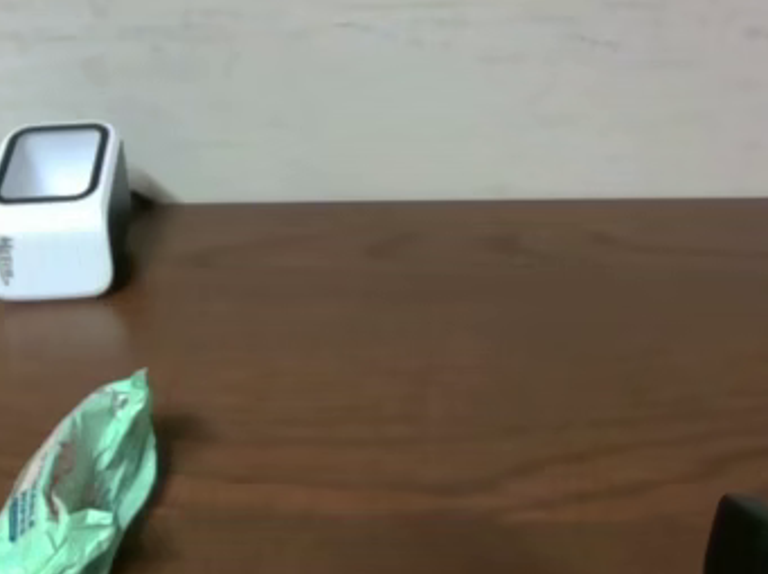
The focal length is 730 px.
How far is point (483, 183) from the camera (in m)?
0.592
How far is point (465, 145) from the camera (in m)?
0.577
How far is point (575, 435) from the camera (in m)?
0.354
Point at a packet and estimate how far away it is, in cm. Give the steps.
Location: (86, 480)
Edges: (18, 480), (123, 532)
Span in the image = √((123 − 18)² + (532 − 480)²) = 117 px
True span ≈ 4.7 cm
Distance = focal length × true span / span in the image = 730 × 4.7 / 117 = 29.3 cm
